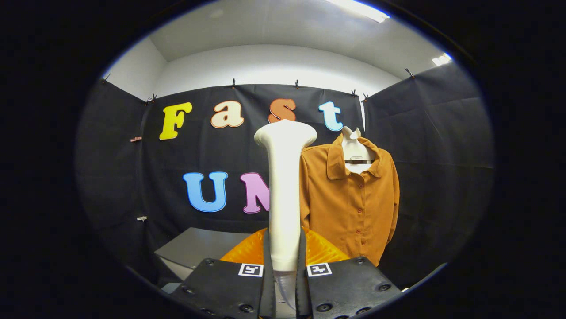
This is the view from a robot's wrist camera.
what is distance of the surface at (247, 83) to the camera
Answer in cm. Format: JSON

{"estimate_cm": 94.1}

is the surface at (353, 196) closer than 100 centimetres to the camera
Format: JSON

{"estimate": true}

what is distance of the white garment steamer at (283, 186) to the camera
Answer in cm. Format: JSON

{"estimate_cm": 13.0}

Report the depth value at the surface at (405, 119). Answer in cm. Format: JSON

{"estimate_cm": 70.1}

